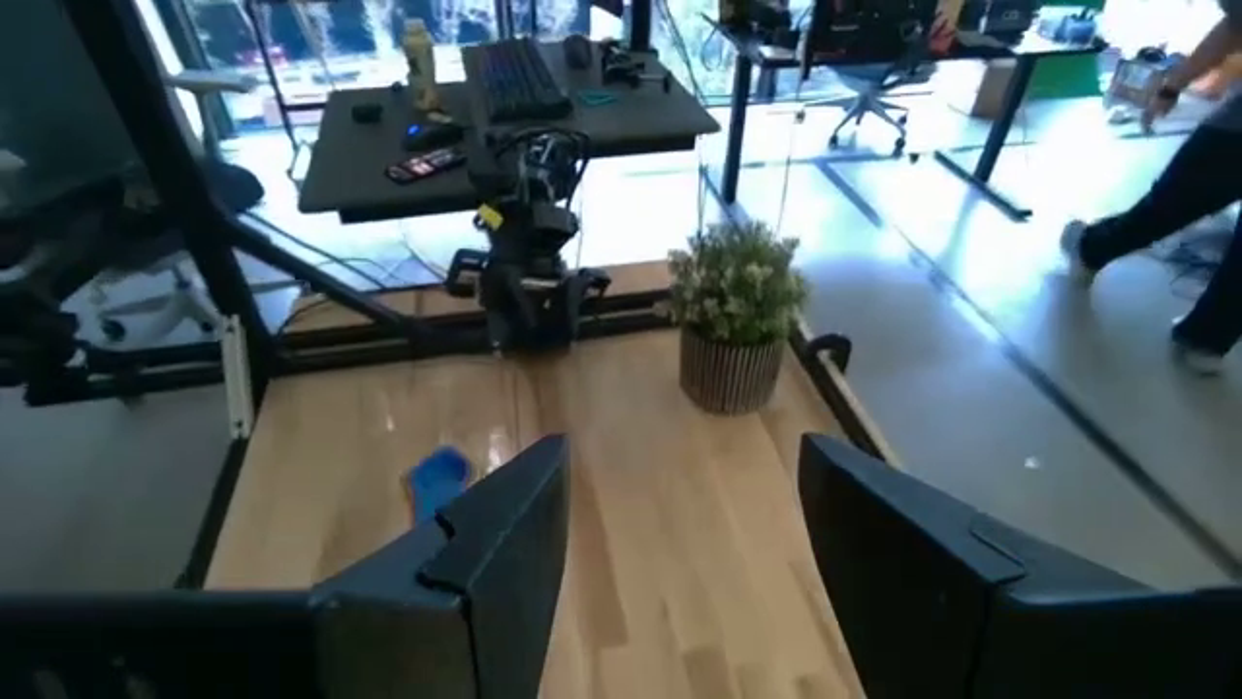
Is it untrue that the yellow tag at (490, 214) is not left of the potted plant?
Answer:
Yes.
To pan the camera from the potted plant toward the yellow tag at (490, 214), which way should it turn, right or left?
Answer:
Left.
